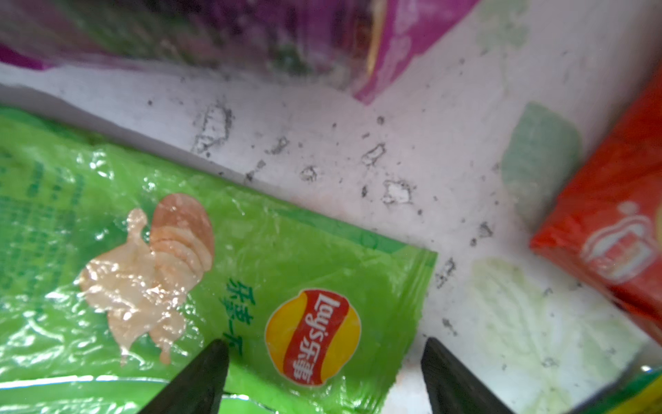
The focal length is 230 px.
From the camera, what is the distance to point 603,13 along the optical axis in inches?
3.04

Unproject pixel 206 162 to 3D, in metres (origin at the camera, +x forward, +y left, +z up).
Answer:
(0.084, 0.043, 0.019)

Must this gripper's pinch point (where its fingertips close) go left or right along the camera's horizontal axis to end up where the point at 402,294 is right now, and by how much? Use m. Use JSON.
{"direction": "right", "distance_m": 0.031}

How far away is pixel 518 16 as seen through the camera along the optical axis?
0.252 ft

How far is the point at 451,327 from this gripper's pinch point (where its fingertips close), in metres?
0.055

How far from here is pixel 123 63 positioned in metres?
0.077

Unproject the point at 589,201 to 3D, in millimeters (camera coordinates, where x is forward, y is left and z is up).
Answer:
(74, -84, 5)

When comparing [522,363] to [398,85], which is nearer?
[398,85]

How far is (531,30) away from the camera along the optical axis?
0.078 meters

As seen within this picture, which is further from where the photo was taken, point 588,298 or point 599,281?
point 588,298

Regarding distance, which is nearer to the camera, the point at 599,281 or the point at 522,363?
the point at 599,281

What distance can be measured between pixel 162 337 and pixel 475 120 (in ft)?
0.443

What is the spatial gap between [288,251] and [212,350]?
43 millimetres

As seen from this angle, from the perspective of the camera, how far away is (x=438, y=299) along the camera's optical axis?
95 millimetres

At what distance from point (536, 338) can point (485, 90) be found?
0.097 metres

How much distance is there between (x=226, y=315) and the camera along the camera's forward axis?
0.085 meters

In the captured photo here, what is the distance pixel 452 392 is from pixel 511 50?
0.345ft

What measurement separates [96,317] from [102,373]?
22 millimetres

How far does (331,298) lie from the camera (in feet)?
0.281

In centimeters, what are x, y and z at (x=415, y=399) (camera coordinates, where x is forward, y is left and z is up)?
(10.3, -4.1, -7.5)

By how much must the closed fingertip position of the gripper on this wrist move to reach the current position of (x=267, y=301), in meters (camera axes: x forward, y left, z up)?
(-0.009, 0.020, 0.023)

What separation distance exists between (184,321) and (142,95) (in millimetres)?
75

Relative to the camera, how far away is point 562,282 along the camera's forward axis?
94 mm

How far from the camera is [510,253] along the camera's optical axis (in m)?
0.092
